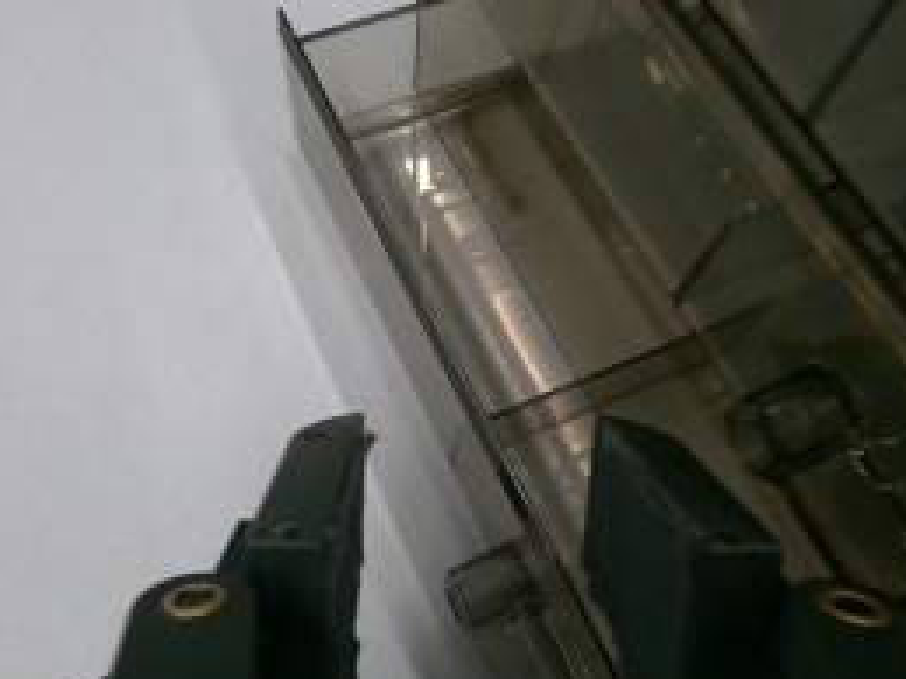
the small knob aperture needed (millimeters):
11
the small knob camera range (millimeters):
105
